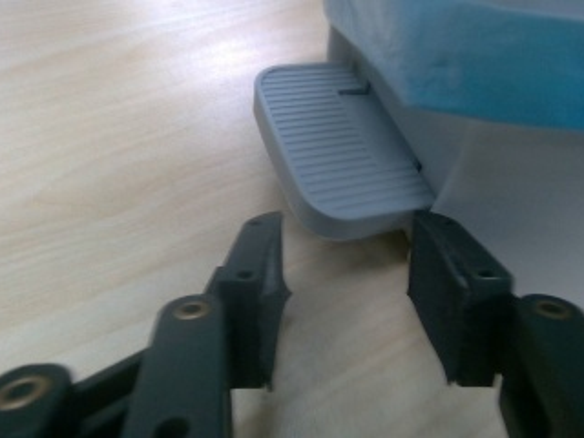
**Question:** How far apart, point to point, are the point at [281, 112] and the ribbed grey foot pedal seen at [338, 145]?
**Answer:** Around 2.2 cm

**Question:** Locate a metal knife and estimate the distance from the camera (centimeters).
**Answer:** Metal knife not visible

